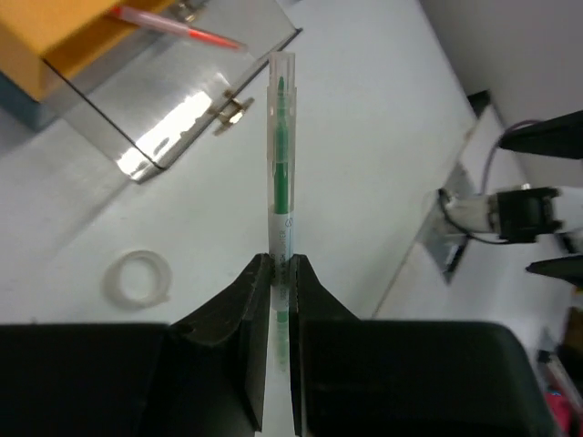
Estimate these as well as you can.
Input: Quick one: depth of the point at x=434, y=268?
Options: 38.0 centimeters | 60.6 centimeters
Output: 60.6 centimeters
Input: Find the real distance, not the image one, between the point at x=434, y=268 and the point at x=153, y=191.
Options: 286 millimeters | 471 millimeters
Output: 471 millimeters
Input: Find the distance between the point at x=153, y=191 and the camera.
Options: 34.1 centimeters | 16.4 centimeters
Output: 34.1 centimeters
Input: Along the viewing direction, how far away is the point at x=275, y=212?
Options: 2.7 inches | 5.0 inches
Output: 5.0 inches
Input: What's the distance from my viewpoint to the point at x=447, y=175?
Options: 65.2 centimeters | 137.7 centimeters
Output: 65.2 centimeters
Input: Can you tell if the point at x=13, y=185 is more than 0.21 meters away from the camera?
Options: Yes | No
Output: Yes
